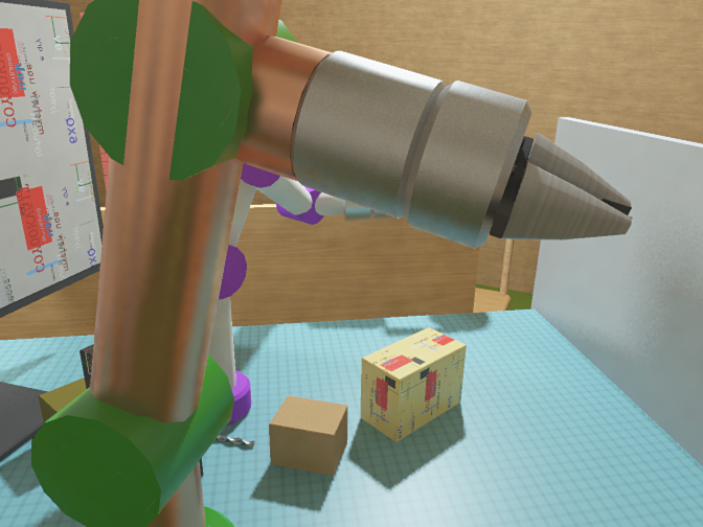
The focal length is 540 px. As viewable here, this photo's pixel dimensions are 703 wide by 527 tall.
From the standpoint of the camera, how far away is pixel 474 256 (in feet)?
4.03

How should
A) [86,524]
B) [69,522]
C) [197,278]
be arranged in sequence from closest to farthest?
[197,278]
[86,524]
[69,522]

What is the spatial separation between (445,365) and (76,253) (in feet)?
1.66

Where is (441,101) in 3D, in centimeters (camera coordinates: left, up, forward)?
(-4.1, 7.3, 24.2)

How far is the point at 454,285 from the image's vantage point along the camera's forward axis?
124.8cm

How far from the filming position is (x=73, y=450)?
33.4 cm

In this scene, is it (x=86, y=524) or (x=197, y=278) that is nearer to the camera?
(x=197, y=278)

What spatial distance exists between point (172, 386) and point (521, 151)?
0.800ft

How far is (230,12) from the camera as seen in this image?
249mm

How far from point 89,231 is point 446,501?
0.58m

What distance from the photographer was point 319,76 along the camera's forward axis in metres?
0.25

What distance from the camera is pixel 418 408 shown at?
612 mm

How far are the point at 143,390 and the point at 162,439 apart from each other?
34mm

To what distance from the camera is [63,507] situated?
1.165 feet

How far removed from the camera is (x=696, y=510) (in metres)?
0.51

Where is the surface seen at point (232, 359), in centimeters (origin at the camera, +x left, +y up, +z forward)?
(13.5, -11.0, 62.9)

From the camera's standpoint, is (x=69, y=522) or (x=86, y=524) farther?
(x=69, y=522)
